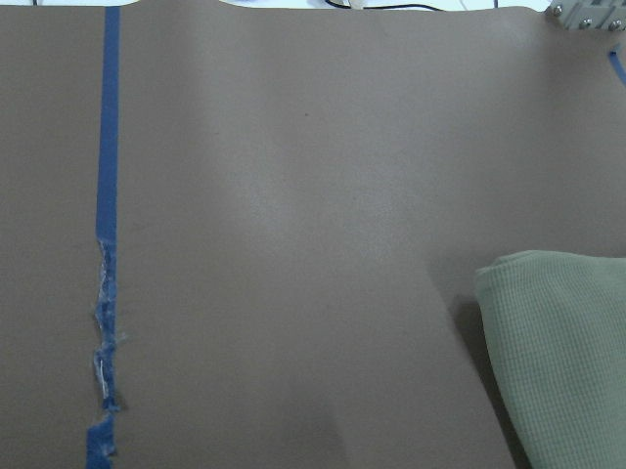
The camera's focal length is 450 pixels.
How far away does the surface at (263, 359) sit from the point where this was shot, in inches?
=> Estimated at 8.4 in.
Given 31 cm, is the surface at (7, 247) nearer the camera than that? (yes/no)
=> Yes.
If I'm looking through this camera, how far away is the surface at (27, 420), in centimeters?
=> Somewhere near 18.6 cm.
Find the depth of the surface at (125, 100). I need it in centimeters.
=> 28.3 cm or so.
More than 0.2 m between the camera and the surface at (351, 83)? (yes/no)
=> Yes.
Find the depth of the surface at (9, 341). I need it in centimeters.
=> It's roughly 20.1 cm from the lens.
